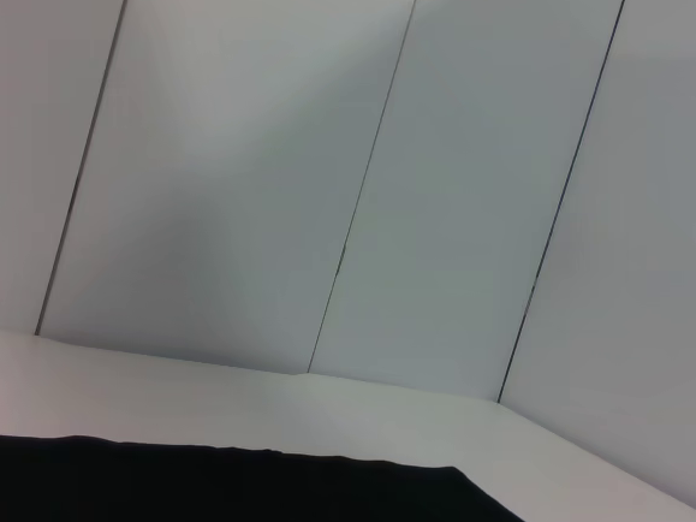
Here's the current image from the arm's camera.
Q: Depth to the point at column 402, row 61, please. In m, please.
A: Around 1.095 m.
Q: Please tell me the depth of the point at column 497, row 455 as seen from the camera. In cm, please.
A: Around 97.2 cm.
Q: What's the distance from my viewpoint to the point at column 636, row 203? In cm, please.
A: Around 120.2 cm.
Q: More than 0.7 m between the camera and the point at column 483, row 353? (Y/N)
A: Y.
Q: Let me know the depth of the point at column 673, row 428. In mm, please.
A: Around 1074 mm.
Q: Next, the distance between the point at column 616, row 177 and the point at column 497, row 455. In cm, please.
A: Around 54.0 cm.
